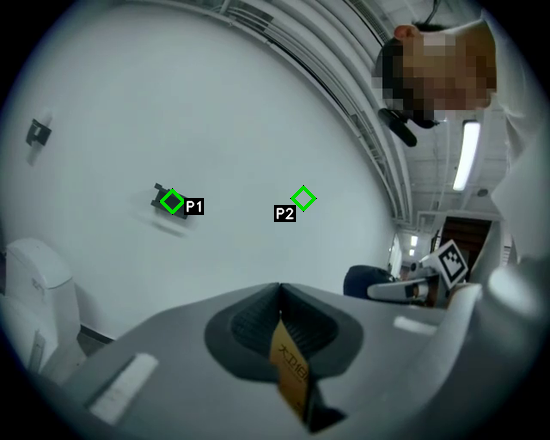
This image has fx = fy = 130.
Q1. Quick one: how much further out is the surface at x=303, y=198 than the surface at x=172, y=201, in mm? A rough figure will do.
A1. About 454 millimetres

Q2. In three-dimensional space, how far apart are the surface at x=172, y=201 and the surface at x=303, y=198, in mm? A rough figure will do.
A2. About 819 millimetres

